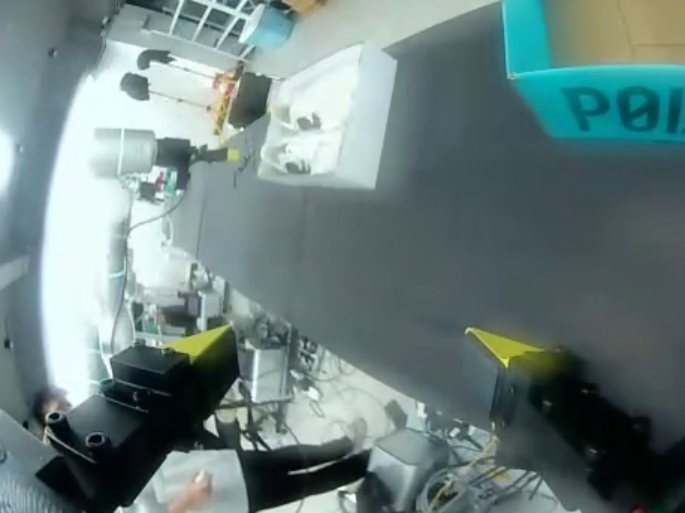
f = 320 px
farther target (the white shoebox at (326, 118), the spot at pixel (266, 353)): The spot at pixel (266, 353).
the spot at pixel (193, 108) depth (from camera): 4.01 m.
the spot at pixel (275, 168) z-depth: 0.81 m.
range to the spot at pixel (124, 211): 0.57 m.
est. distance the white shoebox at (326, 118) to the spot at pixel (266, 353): 1.78 m.
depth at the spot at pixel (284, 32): 2.92 m.
